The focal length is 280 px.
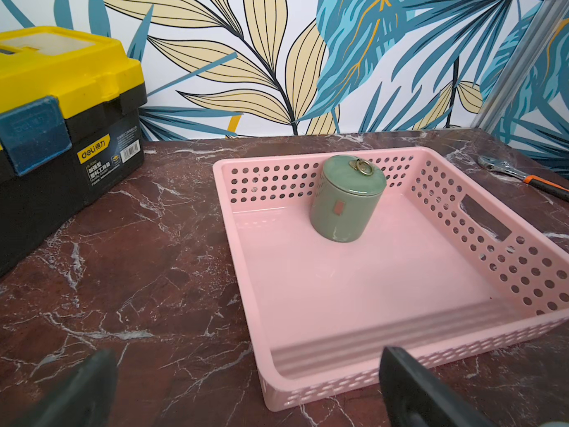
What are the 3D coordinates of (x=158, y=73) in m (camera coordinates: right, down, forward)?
(-0.229, -0.238, 0.470)

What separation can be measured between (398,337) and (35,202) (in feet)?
1.388

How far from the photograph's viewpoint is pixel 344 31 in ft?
1.814

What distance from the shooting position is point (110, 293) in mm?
286

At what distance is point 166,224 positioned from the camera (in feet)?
1.210

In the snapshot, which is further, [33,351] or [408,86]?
[408,86]

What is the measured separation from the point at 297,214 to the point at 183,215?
0.550 ft

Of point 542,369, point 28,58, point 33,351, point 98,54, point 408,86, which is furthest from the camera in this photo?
point 408,86

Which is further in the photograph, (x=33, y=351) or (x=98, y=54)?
(x=98, y=54)

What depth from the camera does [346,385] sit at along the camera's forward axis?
0.806 ft

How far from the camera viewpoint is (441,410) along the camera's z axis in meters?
0.074

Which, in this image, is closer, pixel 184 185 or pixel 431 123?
pixel 184 185

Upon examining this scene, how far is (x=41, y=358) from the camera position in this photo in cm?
23.1

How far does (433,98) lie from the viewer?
733mm

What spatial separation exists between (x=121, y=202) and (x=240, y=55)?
0.331 meters

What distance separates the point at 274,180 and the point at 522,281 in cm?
30.9

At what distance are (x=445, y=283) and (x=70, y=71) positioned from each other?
1.653 feet

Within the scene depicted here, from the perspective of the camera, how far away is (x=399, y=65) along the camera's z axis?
64.4 centimetres

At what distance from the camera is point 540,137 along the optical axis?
2.403ft

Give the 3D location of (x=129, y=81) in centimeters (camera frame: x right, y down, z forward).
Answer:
(-21.1, -16.7, 34.5)

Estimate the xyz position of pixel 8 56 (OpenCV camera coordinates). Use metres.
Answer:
(-0.297, -0.158, 0.254)

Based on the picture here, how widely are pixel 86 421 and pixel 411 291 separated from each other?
1.167ft

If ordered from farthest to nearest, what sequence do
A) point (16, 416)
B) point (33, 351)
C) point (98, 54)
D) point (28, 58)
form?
point (98, 54)
point (28, 58)
point (33, 351)
point (16, 416)
